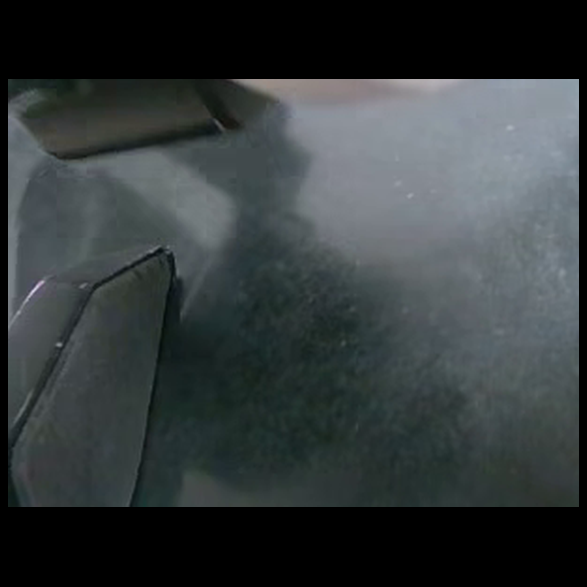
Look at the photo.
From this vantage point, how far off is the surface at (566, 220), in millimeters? Its depth is about 111 millimetres.
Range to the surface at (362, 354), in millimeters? Looks like 103 millimetres.
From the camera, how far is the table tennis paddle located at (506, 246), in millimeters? Close to 109 millimetres.
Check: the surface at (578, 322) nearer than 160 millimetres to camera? Yes.
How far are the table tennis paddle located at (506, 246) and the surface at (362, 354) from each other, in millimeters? About 28 millimetres, straight-line.
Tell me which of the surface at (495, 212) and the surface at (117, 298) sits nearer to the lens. The nearer one is the surface at (117, 298).
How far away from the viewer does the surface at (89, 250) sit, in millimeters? 113 millimetres from the camera.
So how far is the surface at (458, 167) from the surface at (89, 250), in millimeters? About 58 millimetres apart.
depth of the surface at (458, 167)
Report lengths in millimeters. 116 millimetres, roughly.
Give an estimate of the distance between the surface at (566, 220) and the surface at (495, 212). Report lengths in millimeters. My estimate is 11 millimetres.
